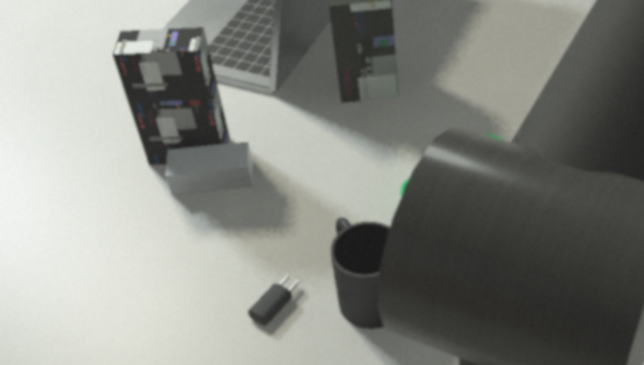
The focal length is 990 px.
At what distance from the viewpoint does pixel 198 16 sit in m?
1.366

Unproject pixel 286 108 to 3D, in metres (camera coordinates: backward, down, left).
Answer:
(-1.232, -0.092, 0.044)

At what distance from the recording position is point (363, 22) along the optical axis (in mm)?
1140

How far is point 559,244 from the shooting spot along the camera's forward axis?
1.314ft

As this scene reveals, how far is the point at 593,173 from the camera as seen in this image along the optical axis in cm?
42.8

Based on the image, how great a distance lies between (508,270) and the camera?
40.6 centimetres

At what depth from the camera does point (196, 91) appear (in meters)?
1.098

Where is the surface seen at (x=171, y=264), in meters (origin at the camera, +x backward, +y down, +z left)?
(-1.074, 0.088, 0.160)

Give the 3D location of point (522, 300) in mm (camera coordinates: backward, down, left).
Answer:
(-404, 49, -83)

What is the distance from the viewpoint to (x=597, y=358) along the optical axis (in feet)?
1.294

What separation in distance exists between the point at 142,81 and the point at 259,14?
30.8 cm

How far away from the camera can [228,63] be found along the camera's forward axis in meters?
1.286

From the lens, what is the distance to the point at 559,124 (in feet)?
1.475
